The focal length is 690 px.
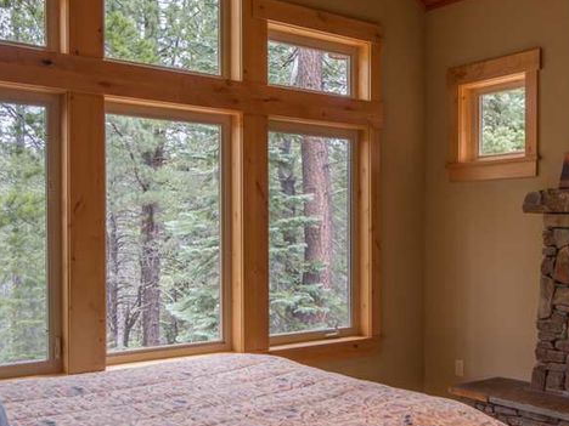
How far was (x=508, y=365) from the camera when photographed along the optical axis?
4.44 metres

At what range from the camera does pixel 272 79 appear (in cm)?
437

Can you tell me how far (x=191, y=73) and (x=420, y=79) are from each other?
1874 mm

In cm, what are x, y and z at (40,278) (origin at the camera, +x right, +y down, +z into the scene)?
(-122, 33, 355)

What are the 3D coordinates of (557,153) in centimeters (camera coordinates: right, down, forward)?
(169, -37, 420)

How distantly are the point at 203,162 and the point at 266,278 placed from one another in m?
0.79

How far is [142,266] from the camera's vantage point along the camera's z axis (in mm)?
3868

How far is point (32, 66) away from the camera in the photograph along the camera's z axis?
3.46 m

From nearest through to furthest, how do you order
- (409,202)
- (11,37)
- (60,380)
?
(60,380), (11,37), (409,202)

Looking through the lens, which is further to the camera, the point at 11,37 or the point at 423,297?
the point at 423,297

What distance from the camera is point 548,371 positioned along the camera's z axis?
13.3ft

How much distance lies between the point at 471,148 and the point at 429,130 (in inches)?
14.3

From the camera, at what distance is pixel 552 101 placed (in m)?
4.24

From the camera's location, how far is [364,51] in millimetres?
4786

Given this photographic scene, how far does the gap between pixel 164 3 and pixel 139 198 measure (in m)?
1.11

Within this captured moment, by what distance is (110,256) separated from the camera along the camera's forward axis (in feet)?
12.4

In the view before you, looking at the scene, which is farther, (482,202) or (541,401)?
(482,202)

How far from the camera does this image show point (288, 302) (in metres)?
4.44

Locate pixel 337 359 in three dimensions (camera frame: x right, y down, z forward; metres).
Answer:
(0.36, 0.98, 4.54)

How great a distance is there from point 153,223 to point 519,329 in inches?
94.6

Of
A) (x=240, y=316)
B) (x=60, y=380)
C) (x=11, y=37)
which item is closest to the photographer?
(x=60, y=380)

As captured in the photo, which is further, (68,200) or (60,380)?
(68,200)

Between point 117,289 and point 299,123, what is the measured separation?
158cm
